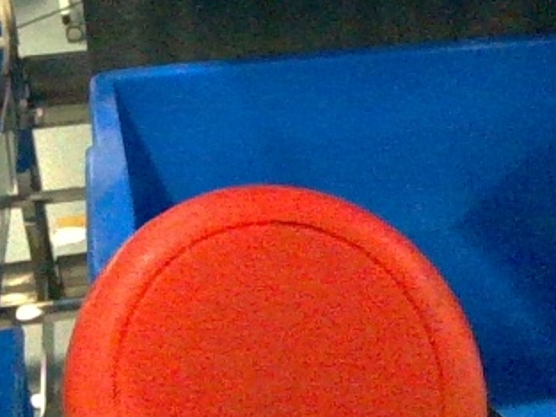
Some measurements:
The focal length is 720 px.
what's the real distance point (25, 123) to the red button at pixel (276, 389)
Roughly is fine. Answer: My estimate is 37 in.
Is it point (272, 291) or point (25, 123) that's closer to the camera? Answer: I'd say point (272, 291).
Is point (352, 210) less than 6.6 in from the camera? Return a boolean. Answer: true
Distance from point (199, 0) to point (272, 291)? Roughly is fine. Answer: I'd say 18 in.
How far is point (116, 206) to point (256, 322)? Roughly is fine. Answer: Estimated: 12 in.
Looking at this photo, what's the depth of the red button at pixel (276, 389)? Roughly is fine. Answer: 3 in or so.
